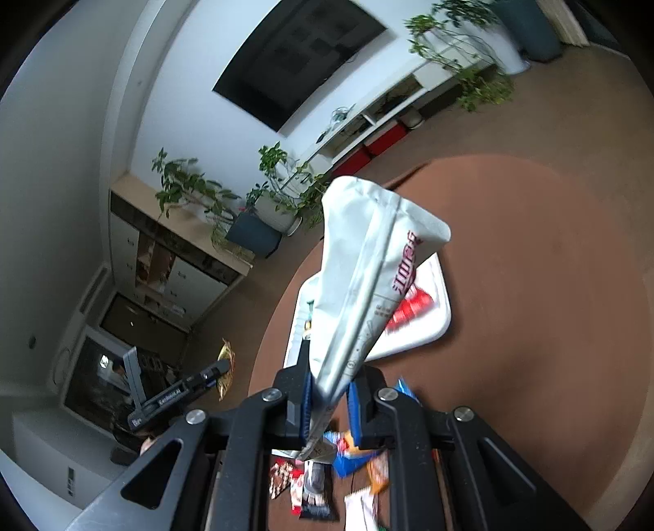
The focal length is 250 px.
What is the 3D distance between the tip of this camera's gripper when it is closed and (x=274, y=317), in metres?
0.484

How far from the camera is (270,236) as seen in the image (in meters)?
2.596

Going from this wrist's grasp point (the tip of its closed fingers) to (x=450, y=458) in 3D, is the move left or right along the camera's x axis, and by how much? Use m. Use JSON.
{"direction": "right", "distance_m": 0.036}

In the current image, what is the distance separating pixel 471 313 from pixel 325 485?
0.250 m

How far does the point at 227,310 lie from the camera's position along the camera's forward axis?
3088 mm

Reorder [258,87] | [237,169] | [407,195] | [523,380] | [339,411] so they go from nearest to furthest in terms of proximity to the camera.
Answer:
[523,380] < [339,411] < [407,195] < [258,87] < [237,169]

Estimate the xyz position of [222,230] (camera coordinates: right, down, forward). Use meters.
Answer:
(-1.259, -0.627, 2.751)

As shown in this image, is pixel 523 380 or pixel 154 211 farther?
pixel 154 211

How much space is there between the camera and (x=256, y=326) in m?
2.096

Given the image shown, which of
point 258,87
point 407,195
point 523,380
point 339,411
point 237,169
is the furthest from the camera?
point 237,169

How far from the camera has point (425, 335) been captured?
0.226 metres

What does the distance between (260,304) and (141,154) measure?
2.371 m

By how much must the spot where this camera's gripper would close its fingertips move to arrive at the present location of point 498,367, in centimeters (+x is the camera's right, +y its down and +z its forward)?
(14.7, 3.7, 4.3)

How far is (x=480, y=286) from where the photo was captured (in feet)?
0.746

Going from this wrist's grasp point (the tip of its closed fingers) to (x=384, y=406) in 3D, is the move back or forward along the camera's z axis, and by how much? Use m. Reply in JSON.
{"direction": "back", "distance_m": 0.057}

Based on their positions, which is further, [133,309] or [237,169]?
[133,309]

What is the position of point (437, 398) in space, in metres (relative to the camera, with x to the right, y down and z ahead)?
(0.104, 0.110, 0.205)

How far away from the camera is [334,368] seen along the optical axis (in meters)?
0.089

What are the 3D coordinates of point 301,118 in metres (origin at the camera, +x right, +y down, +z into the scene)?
(-0.234, -1.436, 1.840)

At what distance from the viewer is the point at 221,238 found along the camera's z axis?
2.845 metres

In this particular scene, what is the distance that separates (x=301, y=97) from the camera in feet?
5.370

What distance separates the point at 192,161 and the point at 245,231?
101.4 centimetres

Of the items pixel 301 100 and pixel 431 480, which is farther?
pixel 301 100

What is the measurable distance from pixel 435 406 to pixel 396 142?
6.808 ft

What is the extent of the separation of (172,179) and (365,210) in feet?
9.717

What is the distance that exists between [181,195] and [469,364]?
2675 mm

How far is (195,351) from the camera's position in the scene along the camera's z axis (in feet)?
11.933
